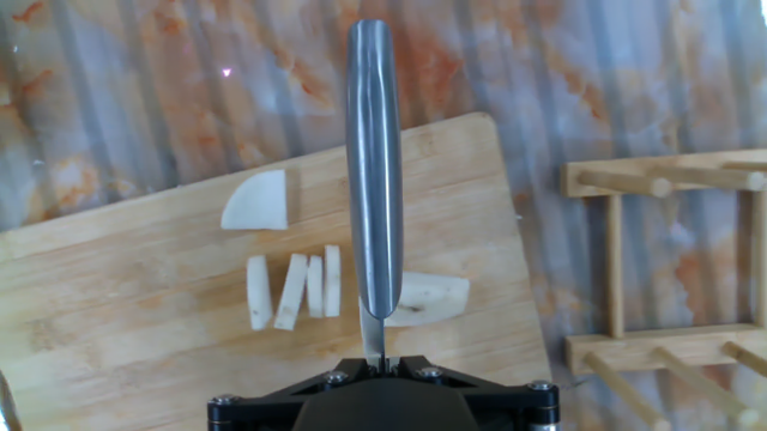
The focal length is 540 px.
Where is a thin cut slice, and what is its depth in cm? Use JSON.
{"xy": [257, 205], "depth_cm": 32.2}
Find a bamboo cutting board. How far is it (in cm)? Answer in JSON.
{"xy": [128, 340], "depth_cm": 33.8}
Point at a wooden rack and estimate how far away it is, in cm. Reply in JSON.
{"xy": [675, 348], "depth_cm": 34.5}
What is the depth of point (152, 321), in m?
0.34
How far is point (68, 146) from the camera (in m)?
0.34
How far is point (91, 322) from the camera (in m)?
0.34
